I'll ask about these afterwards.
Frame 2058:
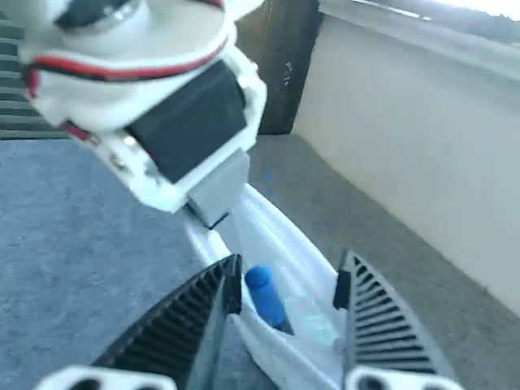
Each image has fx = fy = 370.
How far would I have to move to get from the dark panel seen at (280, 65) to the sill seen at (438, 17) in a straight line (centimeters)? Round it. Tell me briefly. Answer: It comes to 32 centimeters.
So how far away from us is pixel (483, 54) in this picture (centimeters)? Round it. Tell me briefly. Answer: Looks like 41 centimeters.
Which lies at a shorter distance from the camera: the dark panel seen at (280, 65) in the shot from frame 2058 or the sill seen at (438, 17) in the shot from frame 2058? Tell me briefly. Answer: It looks like the sill is nearer.
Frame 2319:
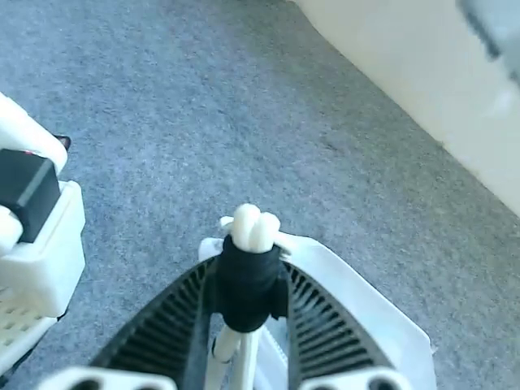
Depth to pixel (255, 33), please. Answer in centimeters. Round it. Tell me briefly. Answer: Somewhere near 59 centimeters.
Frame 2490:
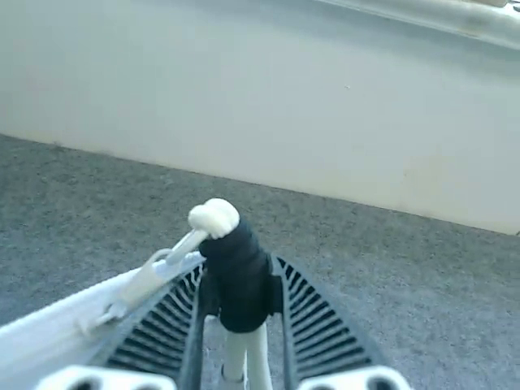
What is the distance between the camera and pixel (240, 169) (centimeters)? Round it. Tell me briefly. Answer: I'd say 51 centimeters.
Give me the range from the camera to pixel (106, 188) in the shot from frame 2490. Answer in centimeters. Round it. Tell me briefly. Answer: The depth is 41 centimeters.
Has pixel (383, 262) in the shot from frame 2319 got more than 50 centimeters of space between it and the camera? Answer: no
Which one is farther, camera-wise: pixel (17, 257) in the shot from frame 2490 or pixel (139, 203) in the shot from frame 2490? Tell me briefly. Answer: Pixel (139, 203) in the shot from frame 2490 is the farther one.
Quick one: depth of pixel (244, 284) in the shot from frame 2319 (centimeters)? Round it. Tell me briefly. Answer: Somewhere near 11 centimeters.
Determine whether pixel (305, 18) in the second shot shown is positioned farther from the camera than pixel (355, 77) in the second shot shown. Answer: yes
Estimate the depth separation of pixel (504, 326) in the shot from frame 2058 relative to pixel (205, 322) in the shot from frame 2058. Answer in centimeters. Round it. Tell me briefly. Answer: Close to 29 centimeters.
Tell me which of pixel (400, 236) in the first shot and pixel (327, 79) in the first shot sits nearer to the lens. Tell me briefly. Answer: Going with pixel (400, 236) in the first shot.
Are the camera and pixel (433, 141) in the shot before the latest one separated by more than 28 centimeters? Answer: yes
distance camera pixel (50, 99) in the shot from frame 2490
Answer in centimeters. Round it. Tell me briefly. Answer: 45 centimeters from the camera.
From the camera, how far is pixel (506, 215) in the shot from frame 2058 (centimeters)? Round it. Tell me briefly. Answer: Looks like 43 centimeters.
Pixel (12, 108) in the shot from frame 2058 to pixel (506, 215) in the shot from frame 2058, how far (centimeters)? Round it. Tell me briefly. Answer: 66 centimeters or so.
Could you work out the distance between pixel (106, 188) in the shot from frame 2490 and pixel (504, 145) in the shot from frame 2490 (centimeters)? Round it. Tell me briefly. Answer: Estimated: 50 centimeters.
